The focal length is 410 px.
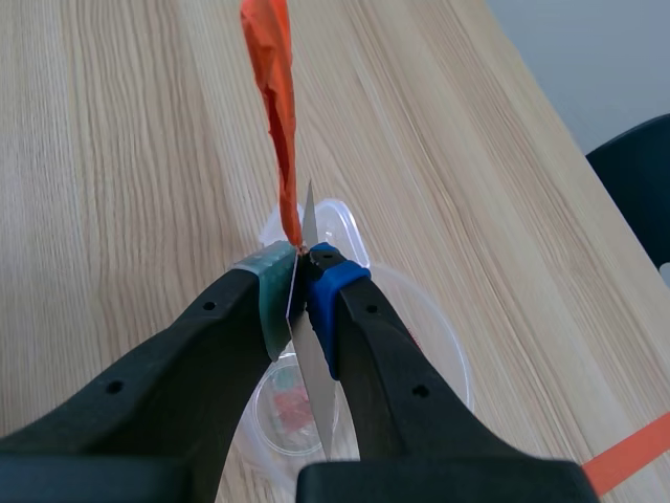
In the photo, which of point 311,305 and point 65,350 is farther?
point 65,350

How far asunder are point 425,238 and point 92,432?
0.277 meters

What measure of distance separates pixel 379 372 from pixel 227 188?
0.729 feet

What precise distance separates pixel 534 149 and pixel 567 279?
14.8 centimetres

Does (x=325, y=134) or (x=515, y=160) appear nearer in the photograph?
(x=325, y=134)

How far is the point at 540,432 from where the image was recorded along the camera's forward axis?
10.65 inches

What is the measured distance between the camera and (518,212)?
36.6 cm

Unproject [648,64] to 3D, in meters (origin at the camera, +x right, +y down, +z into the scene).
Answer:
(0.578, -0.348, 0.760)

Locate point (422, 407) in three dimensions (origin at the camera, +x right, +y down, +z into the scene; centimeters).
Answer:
(1.2, 2.3, 6.0)

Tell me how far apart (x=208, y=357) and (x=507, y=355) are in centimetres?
26.1

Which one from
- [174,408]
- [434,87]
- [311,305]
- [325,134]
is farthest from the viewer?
[434,87]

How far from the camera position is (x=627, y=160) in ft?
1.676

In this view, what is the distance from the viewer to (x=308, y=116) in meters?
0.322

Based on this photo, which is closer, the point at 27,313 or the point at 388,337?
the point at 388,337

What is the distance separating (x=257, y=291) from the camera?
98 millimetres

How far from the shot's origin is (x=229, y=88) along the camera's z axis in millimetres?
305

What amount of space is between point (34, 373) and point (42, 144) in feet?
0.431

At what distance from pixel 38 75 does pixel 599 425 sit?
444 mm

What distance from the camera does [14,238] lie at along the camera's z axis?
0.207 metres

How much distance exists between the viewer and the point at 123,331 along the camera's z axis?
20.6cm

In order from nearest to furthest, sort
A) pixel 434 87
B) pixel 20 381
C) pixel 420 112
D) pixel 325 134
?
pixel 20 381 < pixel 325 134 < pixel 420 112 < pixel 434 87

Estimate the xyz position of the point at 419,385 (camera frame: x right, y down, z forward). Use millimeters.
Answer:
(12, 21, 65)

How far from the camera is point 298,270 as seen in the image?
0.393 feet
